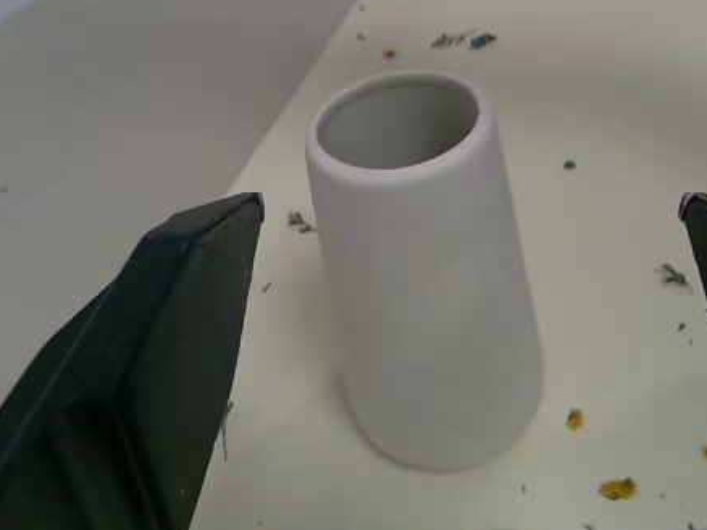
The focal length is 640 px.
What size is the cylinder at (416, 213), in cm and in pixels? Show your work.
Actual size ~ 14.2 cm
Edges: (392, 73), (460, 468)
Size in pixels = sqrt((460 - 392)**2 + (468 - 73)**2) = 401 px
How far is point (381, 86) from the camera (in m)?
0.203
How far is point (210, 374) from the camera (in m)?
0.077
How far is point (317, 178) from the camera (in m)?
0.176
